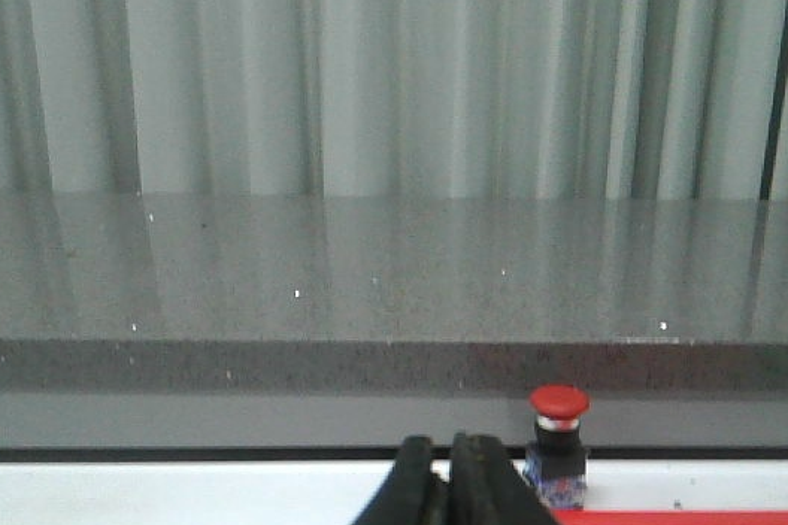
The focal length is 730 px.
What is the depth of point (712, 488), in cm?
51.6
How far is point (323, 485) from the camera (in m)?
0.514
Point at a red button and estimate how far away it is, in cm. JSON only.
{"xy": [554, 400], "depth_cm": 47.3}
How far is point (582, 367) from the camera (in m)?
0.526
